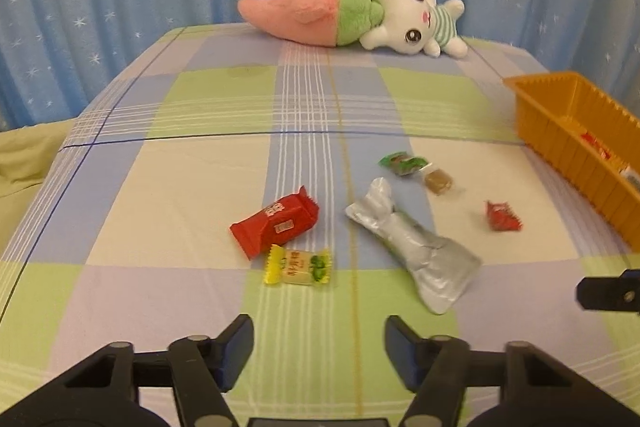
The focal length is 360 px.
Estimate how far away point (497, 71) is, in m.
0.522
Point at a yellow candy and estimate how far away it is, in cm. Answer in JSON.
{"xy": [298, 266], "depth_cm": 25.0}
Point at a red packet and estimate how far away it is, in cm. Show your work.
Pixel: (275, 221)
Opposite edges: (239, 245), (316, 203)
Size in the image = √((316 − 239)² + (245 − 203)²) = 88 px
Real size ≈ 6.6 cm
Depth = focal length × real size ÷ size in the image = 360 × 6.6 ÷ 88 = 27.0 cm
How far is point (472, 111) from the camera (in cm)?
41.8
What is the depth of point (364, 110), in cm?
40.5
